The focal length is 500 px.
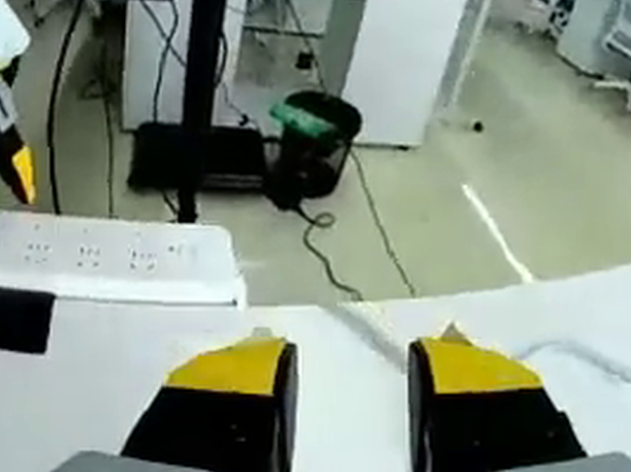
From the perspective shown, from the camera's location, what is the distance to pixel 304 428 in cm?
30.5

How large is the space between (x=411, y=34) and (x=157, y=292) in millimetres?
1580

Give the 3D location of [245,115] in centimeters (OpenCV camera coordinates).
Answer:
(-27.1, -45.6, 186.3)

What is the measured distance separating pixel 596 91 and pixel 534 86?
2.246 ft

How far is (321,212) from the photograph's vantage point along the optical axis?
5.407ft

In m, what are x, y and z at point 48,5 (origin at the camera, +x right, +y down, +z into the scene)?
(-1.625, -1.256, 2.432)

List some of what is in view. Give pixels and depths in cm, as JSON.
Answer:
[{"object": "strip", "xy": [98, 254], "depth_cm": 35.5}]

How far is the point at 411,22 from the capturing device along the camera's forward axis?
5.343 feet

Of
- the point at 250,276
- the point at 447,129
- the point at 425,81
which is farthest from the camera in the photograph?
the point at 447,129

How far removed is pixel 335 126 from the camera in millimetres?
1582

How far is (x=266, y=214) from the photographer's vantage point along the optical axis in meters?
1.590

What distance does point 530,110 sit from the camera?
2.638 meters

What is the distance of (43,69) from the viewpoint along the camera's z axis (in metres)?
1.994

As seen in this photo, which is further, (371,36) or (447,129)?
(447,129)

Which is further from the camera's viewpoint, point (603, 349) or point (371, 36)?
point (371, 36)

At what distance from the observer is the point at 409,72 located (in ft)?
5.838

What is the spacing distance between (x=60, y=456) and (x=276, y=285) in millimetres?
1126

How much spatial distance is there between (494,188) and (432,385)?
198.0 centimetres
